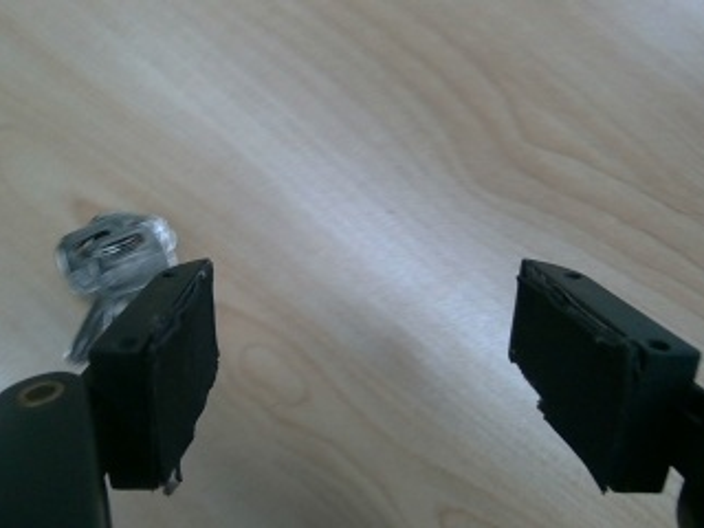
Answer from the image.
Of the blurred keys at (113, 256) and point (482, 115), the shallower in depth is the blurred keys at (113, 256).
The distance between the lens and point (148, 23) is 172mm.
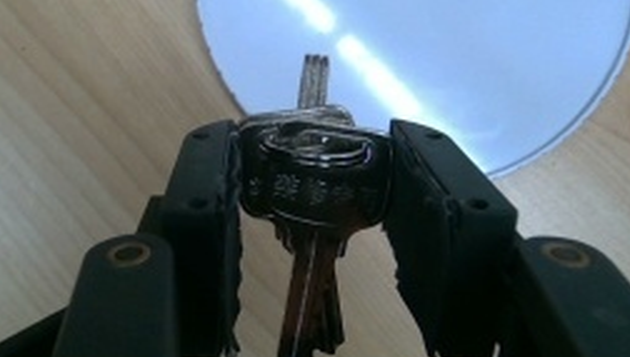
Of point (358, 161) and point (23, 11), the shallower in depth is point (358, 161).
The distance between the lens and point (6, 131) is 213mm.
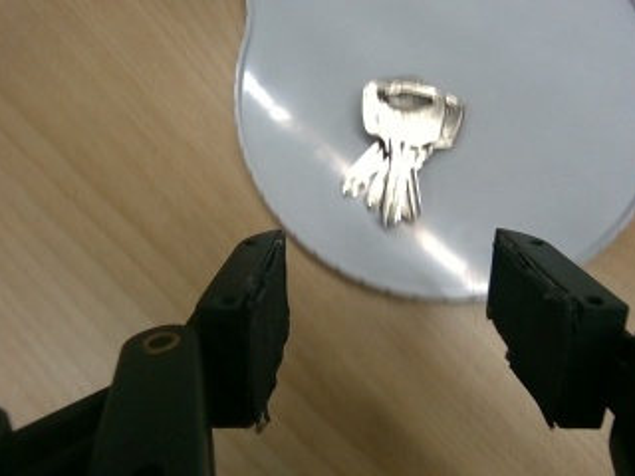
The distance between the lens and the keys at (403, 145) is 169mm.
